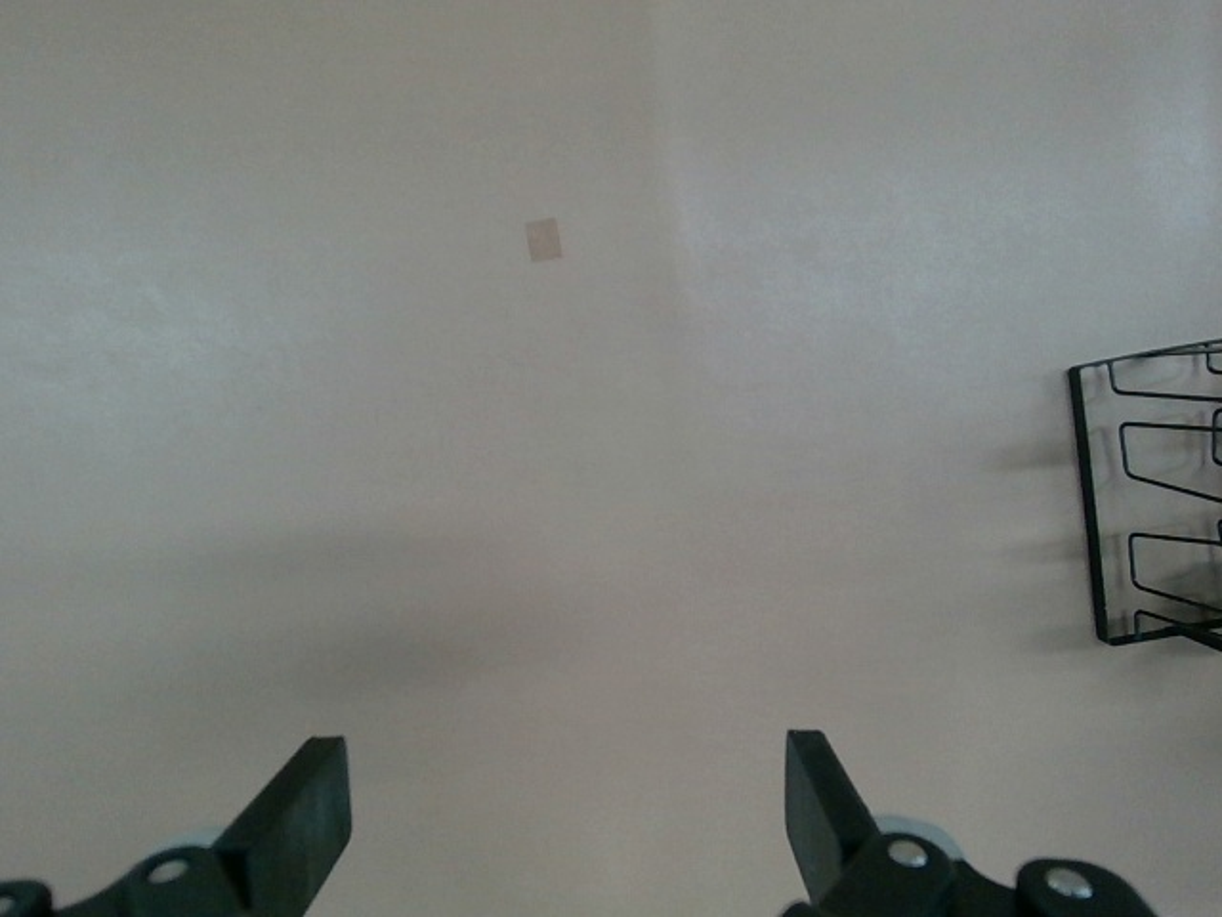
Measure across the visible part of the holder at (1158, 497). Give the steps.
True size ~ 23.0 cm
Edges: (1144, 352), (1144, 640)
Size in the image = 640 - 352 = 288 px
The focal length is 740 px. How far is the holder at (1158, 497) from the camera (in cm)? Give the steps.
Depth = focal length * true size / size in the image = 740 * 23.0 / 288 = 59.1 cm
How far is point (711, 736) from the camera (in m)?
0.597
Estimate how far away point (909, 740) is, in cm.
59.9
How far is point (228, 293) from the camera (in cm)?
55.8
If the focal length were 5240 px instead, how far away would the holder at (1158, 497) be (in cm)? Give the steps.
Depth = focal length * true size / size in the image = 5240 * 23.0 / 288 = 418.5 cm
